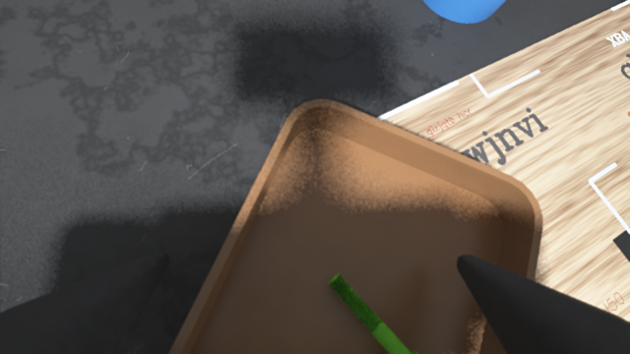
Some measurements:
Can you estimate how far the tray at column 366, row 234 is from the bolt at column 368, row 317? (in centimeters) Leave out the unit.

3.1

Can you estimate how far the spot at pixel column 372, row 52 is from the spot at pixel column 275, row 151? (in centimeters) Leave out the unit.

8.4

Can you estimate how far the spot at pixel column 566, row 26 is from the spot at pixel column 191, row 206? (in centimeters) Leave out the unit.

22.4

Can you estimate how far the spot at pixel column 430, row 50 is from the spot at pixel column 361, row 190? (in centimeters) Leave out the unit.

8.8

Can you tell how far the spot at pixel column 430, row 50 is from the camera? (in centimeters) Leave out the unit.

18.4

